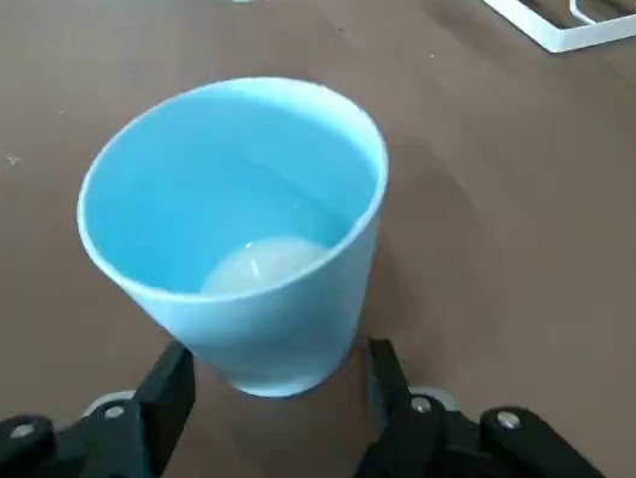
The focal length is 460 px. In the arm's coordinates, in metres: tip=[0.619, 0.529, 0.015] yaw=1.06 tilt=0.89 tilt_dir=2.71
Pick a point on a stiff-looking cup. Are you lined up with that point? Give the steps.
Stiff-looking cup: pixel (272, 324)
Going straight down, the gripper lands at: (288, 369)
Error right in the picture ≈ 0.006 m, ignoring height (the point only appears left of the landing spot because of the viewpoint)
Error up in the picture ≈ -0.019 m, ignoring height (the point only appears above the landing spot because of the viewpoint)
Picture right, in the arm's axes = (cos(yaw), sin(yaw)) = (cos(1.06), sin(1.06)) = (0.489, 0.872)
Picture up, in the arm's axes = (-sin(yaw), cos(yaw)) = (-0.872, 0.489)
Move = error right × picture right + error up × picture up = 0.006 × (0.489, 0.872) + (-0.019) × (-0.872, 0.489) = (0.020, -0.004) m
Goal = tip + move = (0.619, 0.529) + (0.020, -0.004) = (0.639, 0.525) m
Distance to move = √(0.020² + (-0.004)²) = 0.02040 m
Lined up (within 0.02 m)? 0.02040 ≥ 0.02, so no
